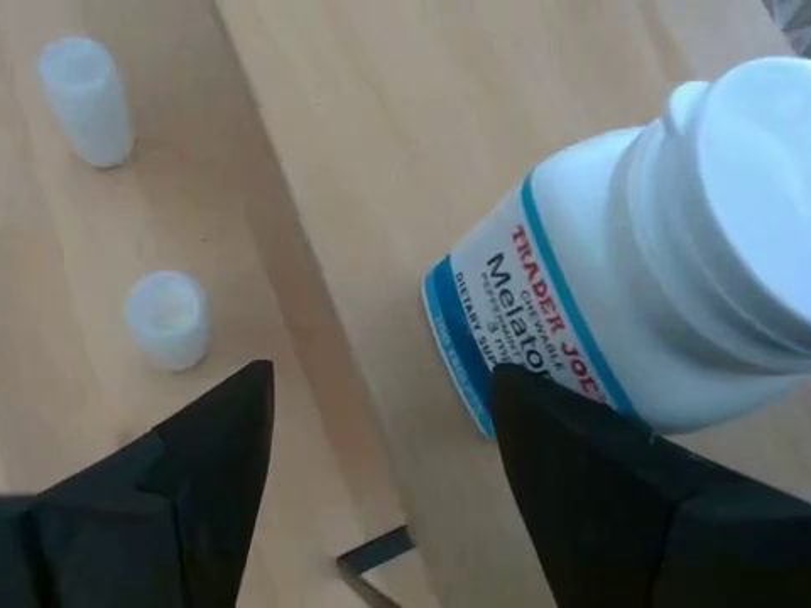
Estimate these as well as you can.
Please give the horizontal and the vertical move that line up the jaws with the white bottle @ [673, 271]. Use centimeters. No need to be exact. Number only. Count left and up as positive.
Answer: [-4, 3]
